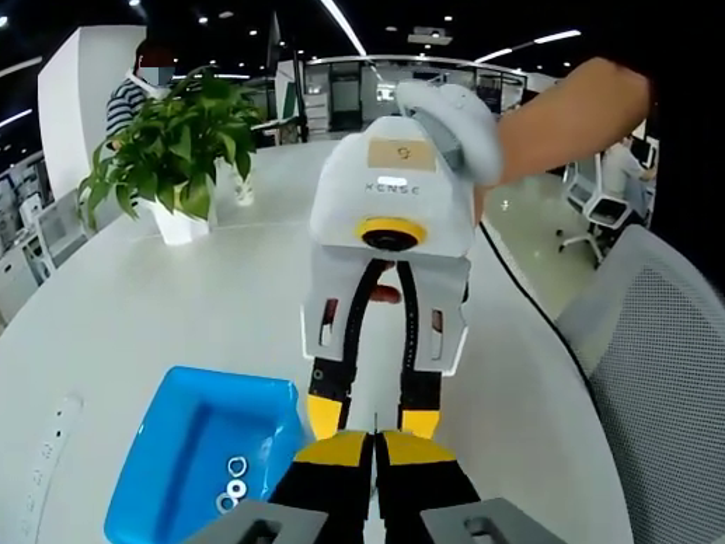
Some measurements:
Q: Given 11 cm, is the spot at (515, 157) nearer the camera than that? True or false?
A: False
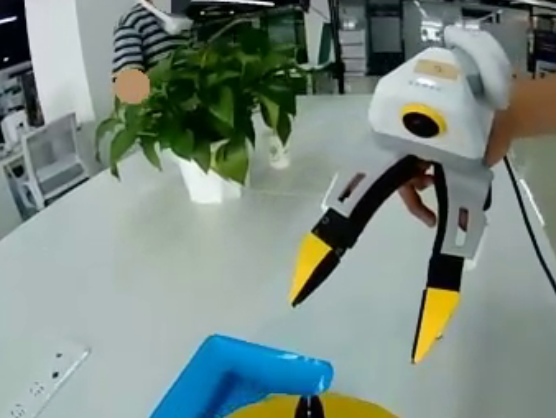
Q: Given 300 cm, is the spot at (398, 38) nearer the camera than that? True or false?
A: False
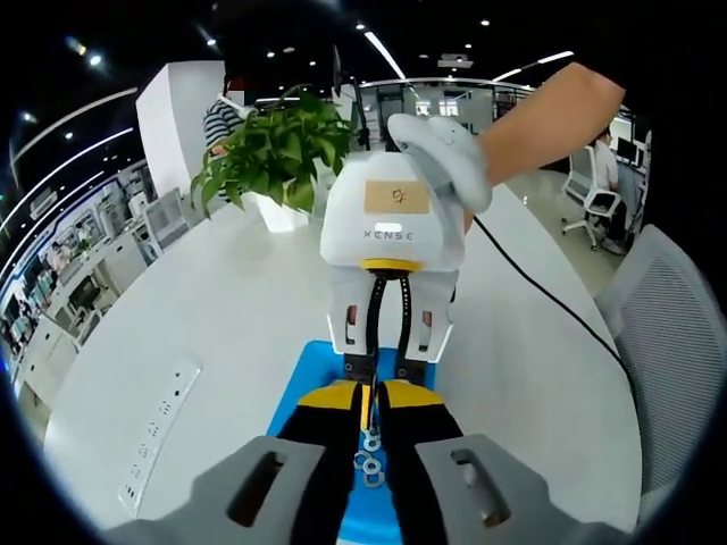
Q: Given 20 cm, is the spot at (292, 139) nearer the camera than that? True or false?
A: False
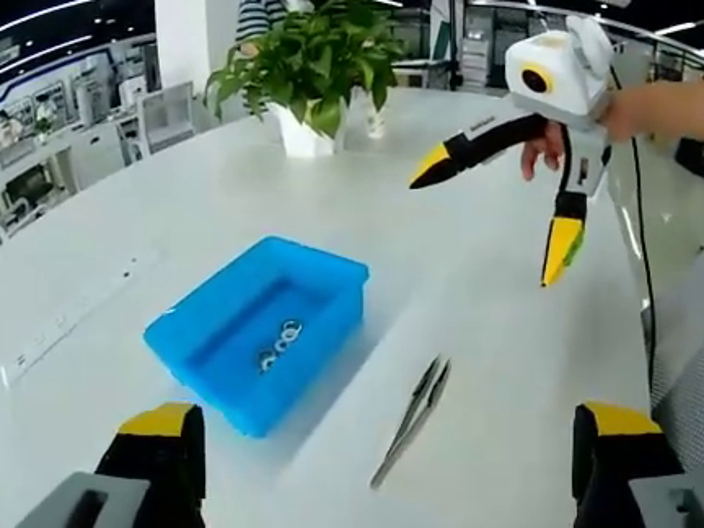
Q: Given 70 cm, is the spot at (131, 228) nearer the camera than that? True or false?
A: True
